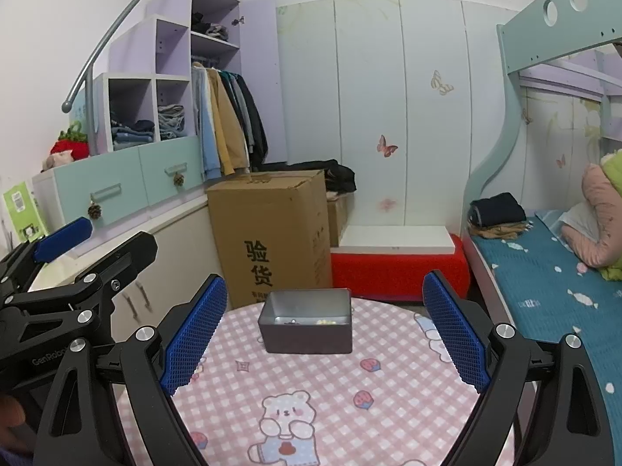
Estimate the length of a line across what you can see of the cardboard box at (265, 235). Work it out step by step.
Real span ≈ 52.9 cm
Edge pixels: (216, 245), (328, 223)
Apparent span = √((328 − 216)² + (245 − 223)²) = 114 px
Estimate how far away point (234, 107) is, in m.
1.348
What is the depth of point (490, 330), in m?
0.072
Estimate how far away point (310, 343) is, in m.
0.385
